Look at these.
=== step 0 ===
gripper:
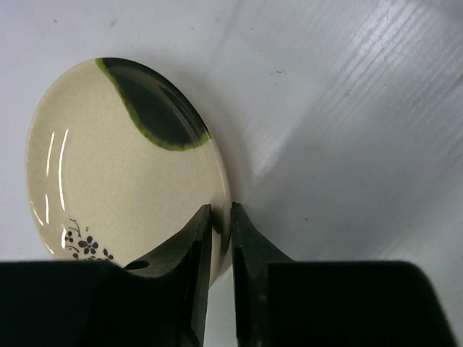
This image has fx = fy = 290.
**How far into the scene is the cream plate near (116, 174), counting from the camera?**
approx. 17.5 centimetres

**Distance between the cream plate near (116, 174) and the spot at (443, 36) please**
approx. 17.5 centimetres

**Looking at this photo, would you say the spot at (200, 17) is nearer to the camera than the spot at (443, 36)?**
nope

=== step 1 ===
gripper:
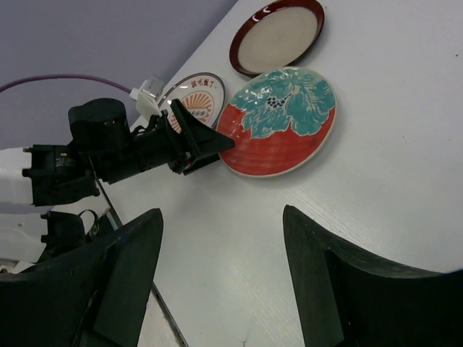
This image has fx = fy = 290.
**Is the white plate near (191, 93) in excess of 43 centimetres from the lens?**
yep

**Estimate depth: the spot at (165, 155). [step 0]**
approx. 15.9 centimetres

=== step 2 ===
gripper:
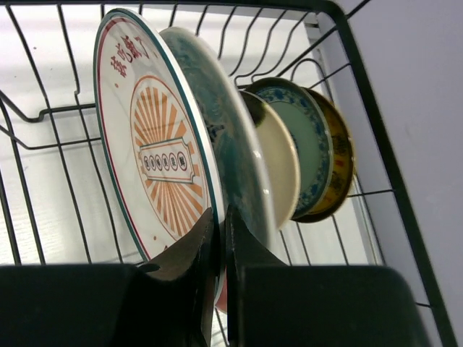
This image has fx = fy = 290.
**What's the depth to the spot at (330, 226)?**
approx. 42.1 centimetres

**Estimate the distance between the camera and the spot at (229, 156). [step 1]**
approx. 49.7 centimetres

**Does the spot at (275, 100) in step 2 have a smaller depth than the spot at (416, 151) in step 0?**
nope

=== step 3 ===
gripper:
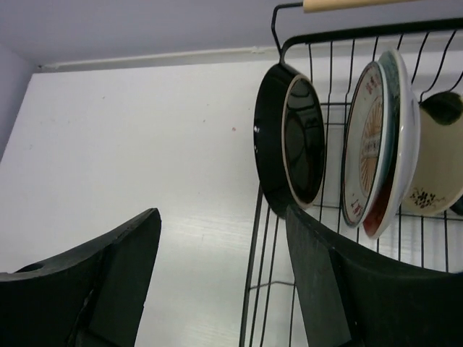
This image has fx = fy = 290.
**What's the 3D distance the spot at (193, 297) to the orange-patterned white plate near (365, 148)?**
approx. 34.2 centimetres

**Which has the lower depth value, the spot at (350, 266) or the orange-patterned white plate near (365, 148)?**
the spot at (350, 266)

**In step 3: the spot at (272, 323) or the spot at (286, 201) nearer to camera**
the spot at (286, 201)

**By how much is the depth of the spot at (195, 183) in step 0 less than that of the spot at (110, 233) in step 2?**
14.5 centimetres

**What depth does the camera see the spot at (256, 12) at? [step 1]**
approx. 62.1 centimetres

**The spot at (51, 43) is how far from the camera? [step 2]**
approx. 31.6 centimetres

